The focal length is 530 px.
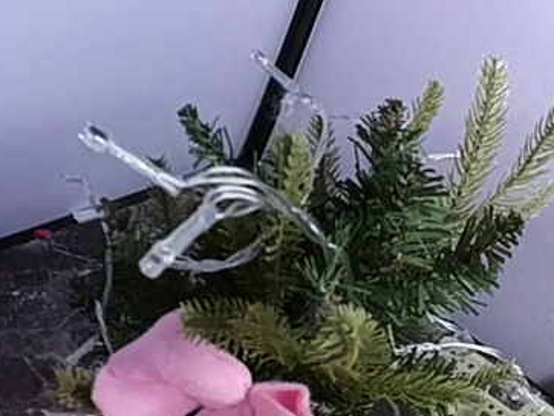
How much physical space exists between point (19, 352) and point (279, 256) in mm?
419

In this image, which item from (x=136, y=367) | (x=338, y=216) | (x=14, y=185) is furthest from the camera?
(x=14, y=185)

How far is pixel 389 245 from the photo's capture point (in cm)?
18.9

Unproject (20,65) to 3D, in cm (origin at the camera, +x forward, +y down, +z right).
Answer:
(48.6, -14.7, -26.5)

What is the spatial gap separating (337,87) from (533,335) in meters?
0.536

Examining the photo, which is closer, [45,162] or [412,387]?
[412,387]

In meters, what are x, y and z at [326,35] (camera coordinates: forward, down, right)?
(0.863, -0.291, 0.090)

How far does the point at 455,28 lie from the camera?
2.409 ft

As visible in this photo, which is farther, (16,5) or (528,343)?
(528,343)

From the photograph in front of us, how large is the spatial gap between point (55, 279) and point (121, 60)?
0.277m

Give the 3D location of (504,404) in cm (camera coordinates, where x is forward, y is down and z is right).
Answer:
(60.4, 25.2, 29.5)

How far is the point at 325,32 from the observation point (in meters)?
0.864

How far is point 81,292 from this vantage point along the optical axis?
22.50 inches

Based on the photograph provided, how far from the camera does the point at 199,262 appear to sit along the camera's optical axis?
0.181 meters

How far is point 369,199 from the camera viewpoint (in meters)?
0.189

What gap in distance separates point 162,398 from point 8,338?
0.395 m

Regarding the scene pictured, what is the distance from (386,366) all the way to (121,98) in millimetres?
556

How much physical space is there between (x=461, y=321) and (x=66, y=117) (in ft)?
2.316

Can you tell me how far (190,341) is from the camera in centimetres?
16.5

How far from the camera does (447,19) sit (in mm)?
737

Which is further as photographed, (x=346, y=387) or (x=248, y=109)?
(x=248, y=109)

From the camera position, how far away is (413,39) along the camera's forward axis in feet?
2.553

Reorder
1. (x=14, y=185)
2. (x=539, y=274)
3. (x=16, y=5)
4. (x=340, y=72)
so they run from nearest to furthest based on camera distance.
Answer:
1. (x=16, y=5)
2. (x=14, y=185)
3. (x=539, y=274)
4. (x=340, y=72)
